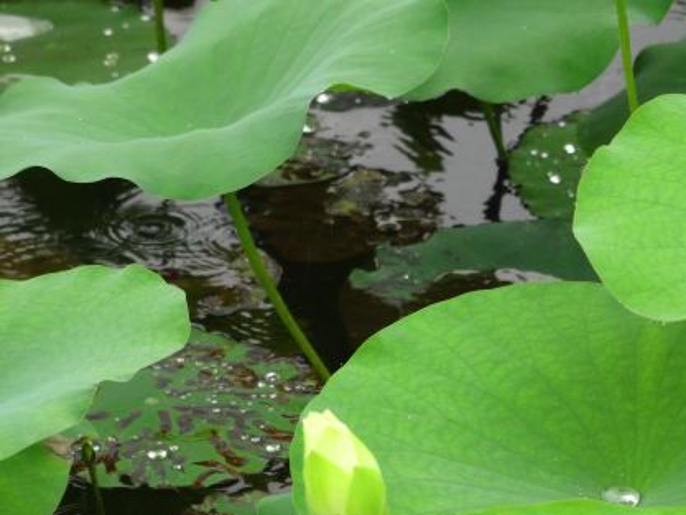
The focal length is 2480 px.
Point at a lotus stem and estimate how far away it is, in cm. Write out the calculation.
Position in the image: (272, 287)
Edge pixels: (224, 194), (323, 380)
Size in pixels = √((323 − 224)² + (380 − 194)²) = 211 px
True size ≈ 18.7 cm
Depth = focal length × true size / size in pixels = 2480 × 18.7 / 211 = 219.8 cm
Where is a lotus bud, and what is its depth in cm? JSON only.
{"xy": [343, 481], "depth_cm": 156.7}
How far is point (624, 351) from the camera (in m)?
1.89
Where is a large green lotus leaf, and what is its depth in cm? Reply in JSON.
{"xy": [625, 417], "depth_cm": 184.0}
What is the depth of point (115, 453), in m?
2.21
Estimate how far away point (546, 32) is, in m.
2.34
